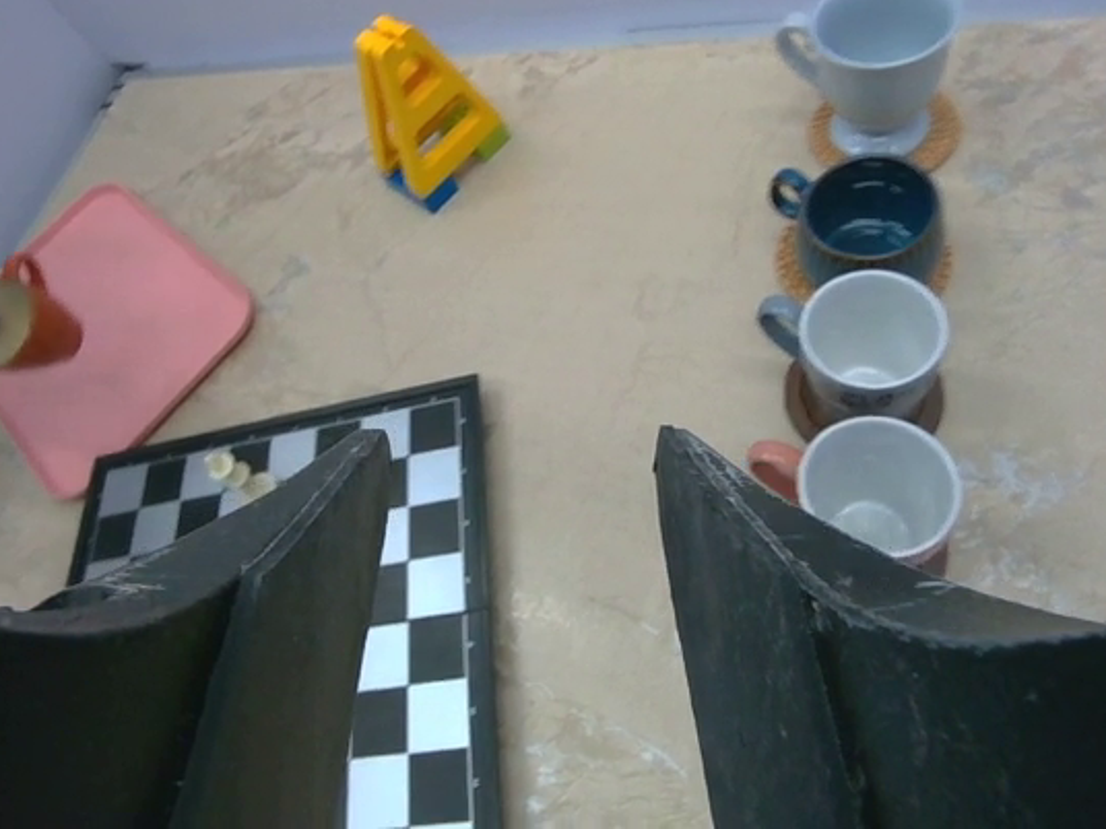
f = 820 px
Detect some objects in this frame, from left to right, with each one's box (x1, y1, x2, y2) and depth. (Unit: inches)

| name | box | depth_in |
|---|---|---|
| black and white chessboard | [70, 375, 501, 829] | 17.5 |
| white mug | [749, 417, 964, 573] | 16.4 |
| white mug | [757, 270, 949, 423] | 17.1 |
| dark teal mug | [770, 157, 945, 287] | 19.7 |
| round brown coaster | [774, 225, 953, 303] | 21.1 |
| round brown coaster | [784, 361, 945, 441] | 19.4 |
| round brown coaster | [807, 93, 962, 171] | 21.8 |

